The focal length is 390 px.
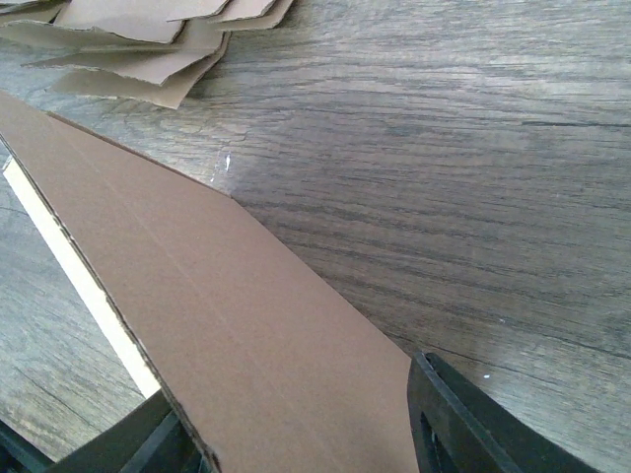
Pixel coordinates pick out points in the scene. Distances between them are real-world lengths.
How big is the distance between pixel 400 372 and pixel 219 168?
0.628ft

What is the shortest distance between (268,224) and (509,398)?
166 millimetres

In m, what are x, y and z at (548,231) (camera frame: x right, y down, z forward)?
(0.113, -0.003, 0.184)

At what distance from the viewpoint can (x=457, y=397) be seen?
7.2cm

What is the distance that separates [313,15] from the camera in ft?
0.88

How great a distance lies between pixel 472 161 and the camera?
0.20m

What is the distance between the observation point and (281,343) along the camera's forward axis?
112 millimetres

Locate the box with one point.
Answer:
[218, 315]

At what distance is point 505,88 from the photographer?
0.20m

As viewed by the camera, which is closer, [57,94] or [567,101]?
[567,101]

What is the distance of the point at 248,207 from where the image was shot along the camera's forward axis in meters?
0.26

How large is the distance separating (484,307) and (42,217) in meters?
0.18

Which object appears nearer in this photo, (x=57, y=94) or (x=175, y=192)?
(x=175, y=192)

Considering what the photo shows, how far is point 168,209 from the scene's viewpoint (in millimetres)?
146

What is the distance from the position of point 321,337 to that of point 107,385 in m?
0.24

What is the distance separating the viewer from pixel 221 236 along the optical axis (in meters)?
0.16

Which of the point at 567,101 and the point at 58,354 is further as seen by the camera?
the point at 58,354

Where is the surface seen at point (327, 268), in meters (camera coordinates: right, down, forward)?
(0.009, 0.019, 0.231)
